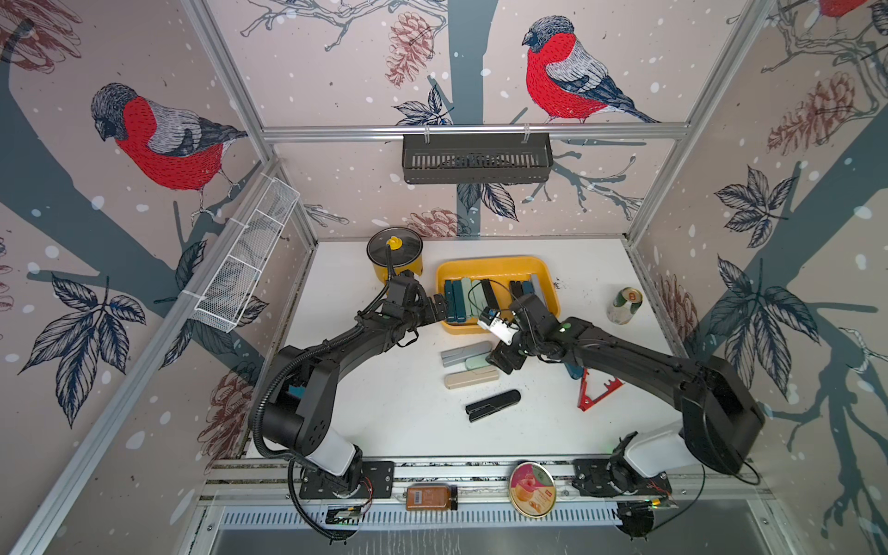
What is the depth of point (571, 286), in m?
1.099
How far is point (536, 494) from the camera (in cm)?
69.8
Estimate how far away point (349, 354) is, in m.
0.537
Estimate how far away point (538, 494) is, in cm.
69.7
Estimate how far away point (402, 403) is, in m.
0.864
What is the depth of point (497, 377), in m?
0.890
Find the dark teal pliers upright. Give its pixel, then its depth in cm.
(450, 285), 106.9 cm
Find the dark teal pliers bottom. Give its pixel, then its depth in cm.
(458, 287), 106.4 cm
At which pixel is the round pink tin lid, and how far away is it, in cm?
(533, 489), 70.2 cm
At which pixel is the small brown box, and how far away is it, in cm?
(419, 497), 69.1 cm
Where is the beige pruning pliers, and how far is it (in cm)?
(454, 379), 88.8 cm
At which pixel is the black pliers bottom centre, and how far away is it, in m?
(475, 410), 0.827 m
